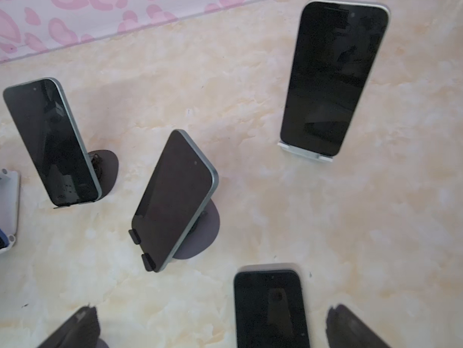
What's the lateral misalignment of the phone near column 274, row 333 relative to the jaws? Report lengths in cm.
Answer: 6.5 cm to the right.
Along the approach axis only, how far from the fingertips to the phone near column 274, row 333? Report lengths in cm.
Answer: ~9.6 cm.
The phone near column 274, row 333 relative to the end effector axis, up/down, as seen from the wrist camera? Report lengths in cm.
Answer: 15.4 cm down.
